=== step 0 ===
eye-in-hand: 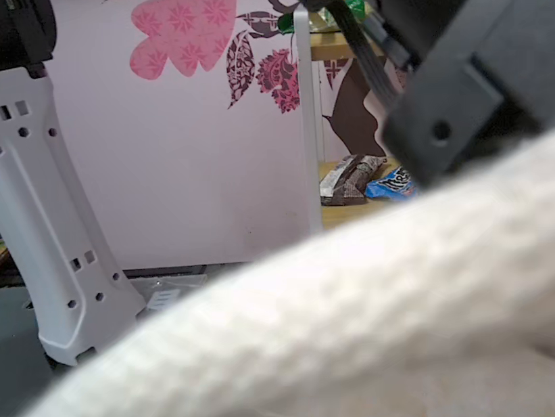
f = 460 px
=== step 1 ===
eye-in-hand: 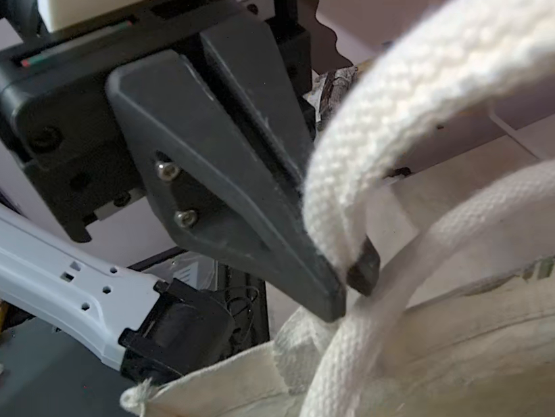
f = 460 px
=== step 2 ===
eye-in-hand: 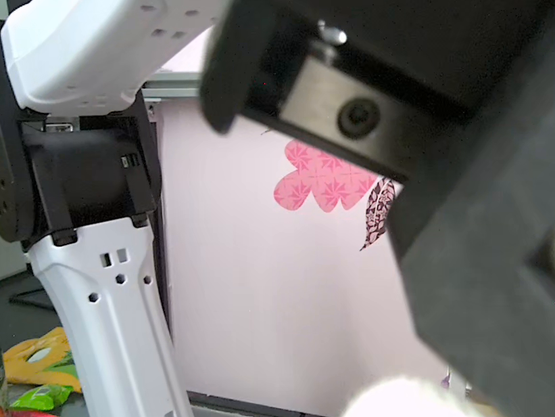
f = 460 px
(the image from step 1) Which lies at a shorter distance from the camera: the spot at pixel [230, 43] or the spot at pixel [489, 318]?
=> The spot at pixel [230, 43]
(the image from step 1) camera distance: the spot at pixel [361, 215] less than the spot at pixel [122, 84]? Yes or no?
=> Yes
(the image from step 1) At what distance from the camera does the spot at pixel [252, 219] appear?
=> 0.12 m
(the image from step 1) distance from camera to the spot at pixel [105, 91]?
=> 0.13 m
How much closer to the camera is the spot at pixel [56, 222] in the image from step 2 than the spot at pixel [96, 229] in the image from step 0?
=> 0.07 m
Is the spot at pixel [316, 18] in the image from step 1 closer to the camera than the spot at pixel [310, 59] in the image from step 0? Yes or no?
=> No
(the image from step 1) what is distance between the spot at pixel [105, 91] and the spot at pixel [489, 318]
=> 0.16 m
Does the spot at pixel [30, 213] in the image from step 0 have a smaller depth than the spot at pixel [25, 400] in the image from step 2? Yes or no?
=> Yes
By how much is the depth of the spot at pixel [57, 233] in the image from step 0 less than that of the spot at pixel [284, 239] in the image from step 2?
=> 0.28 m
